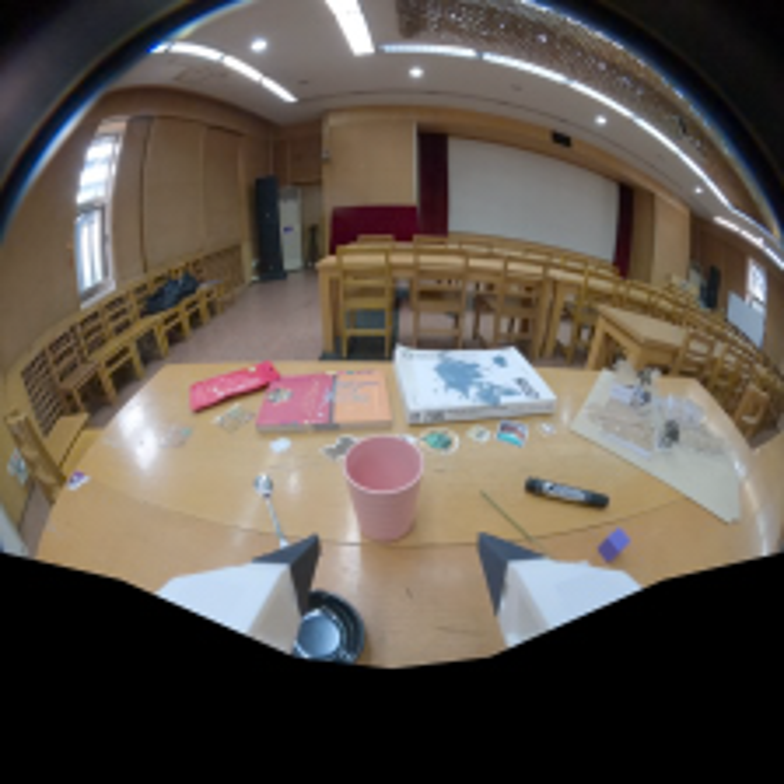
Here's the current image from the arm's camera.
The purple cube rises 2.7 centimetres from the table.
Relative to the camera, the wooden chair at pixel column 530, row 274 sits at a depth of 196.5 centimetres.
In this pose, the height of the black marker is 2.0 centimetres.
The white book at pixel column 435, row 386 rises 3.8 centimetres from the table.
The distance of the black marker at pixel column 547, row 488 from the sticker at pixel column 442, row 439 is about 18.0 centimetres.
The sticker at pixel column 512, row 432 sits 48.1 centimetres from the camera.
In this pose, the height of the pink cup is 10.1 centimetres.
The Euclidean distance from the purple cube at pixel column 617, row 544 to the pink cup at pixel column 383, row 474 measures 30.9 centimetres.
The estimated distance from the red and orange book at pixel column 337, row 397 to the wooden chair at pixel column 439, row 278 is 172.0 centimetres.
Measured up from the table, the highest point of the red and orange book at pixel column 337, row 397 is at 1.8 centimetres.
